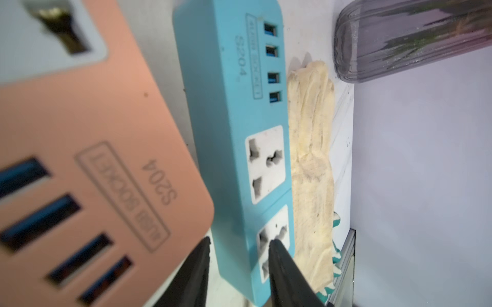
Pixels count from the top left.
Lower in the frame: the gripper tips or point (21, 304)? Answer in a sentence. Point (21, 304) is lower in the frame.
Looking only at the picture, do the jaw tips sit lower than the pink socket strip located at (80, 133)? Yes.
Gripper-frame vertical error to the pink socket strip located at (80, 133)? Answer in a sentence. Offset is 73 mm up.
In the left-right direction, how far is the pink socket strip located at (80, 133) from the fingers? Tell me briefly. Maybe 39 mm to the left.
